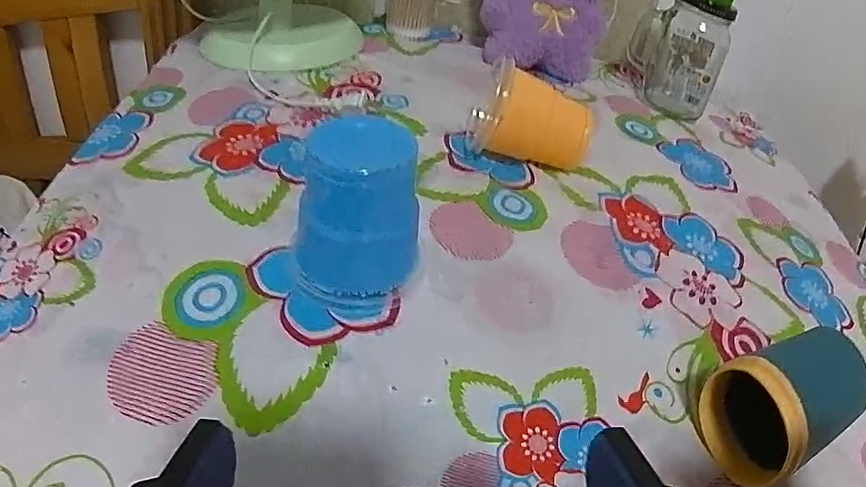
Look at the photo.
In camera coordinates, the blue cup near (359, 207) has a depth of 24 cm.
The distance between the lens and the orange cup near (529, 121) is 36 cm.
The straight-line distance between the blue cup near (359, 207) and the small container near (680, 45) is 44 cm.
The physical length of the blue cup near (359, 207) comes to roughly 9 cm.
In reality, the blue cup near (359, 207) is 6 cm wide.
